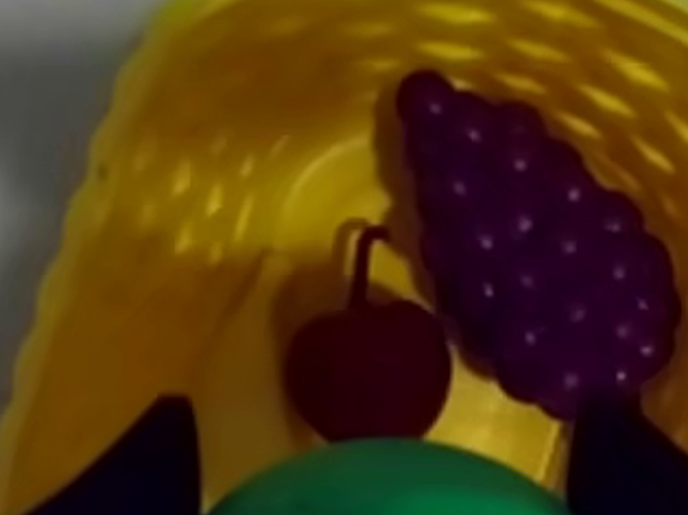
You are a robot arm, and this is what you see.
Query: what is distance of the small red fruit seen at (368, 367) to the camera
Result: It's 10.2in away.
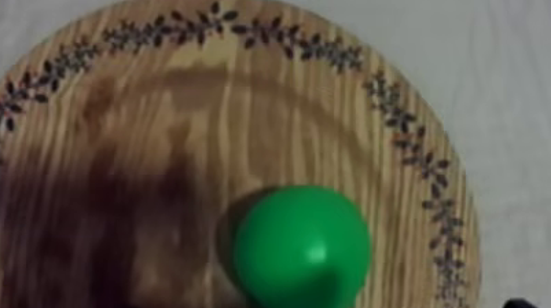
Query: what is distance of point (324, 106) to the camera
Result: It's 13.3in away.
